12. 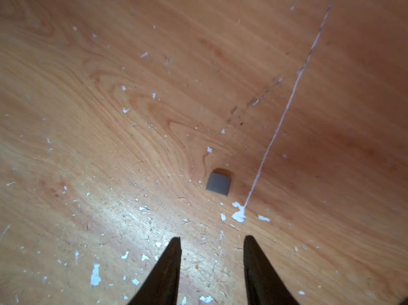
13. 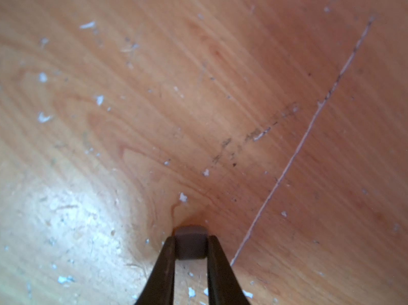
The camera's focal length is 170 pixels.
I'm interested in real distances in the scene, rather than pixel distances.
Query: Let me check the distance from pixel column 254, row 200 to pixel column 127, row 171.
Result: around 2.9 inches
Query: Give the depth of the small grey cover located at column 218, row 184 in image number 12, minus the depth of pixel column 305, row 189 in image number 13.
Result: 1.3 inches
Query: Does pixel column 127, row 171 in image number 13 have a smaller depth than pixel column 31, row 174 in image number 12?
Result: yes
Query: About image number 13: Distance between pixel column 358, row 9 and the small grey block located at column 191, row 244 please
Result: around 6.2 inches
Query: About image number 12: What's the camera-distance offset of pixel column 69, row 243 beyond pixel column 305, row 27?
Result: around 1.3 inches
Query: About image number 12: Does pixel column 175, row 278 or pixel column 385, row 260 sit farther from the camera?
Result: pixel column 385, row 260
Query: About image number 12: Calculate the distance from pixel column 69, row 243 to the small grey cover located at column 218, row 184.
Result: around 5.8 inches
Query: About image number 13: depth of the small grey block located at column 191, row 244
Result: around 3.7 inches
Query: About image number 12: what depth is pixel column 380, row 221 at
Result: around 5.4 inches
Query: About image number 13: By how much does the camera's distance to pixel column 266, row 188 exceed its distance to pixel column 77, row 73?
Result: around 1.0 inches
